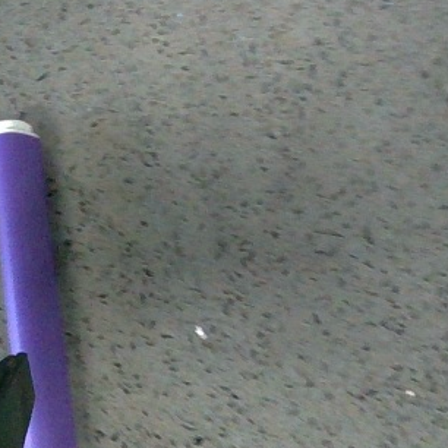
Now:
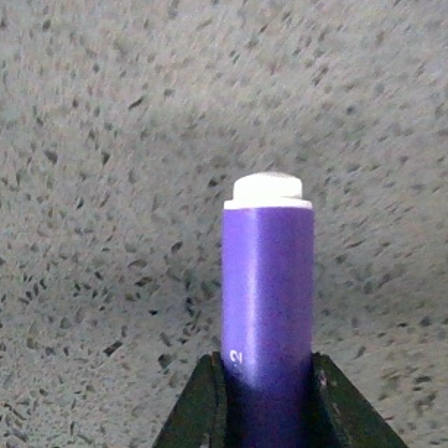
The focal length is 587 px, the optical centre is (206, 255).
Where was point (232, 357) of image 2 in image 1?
moved
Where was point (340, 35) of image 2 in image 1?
[173, 20]
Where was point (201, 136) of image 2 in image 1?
[83, 94]
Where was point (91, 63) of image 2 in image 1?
[9, 54]
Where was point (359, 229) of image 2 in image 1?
[192, 144]
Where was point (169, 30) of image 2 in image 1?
[59, 28]
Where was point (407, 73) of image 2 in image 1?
[220, 40]
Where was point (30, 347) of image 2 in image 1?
out of view
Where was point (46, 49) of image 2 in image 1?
out of view
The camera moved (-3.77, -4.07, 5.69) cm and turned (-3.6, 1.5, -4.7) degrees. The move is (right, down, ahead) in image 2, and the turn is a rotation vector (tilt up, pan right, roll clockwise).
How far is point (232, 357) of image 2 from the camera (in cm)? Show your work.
In image 1: it moved, so can't triangulate
Depth by eye ≈ 9.2 cm
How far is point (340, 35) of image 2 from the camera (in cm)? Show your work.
In image 1: (173, 20)
Lens distortion: small
With the camera's turn undone = (173, 20) rotated by (3.6, -1.5, 4.7) degrees = (178, -27)
Disparity in x = 178 − 340 = -162 px
Pixels from centre = 178 − 206 = -28 px
Depth = (focal length × move right − pixels from centre × move ahead) / disparity = (587 × (-3.77) − (-28) × 5.69) / (-162) = (-2212.99 − (-159.32)) / (-162) = -2053.67 / (-162) = 12.7 cm
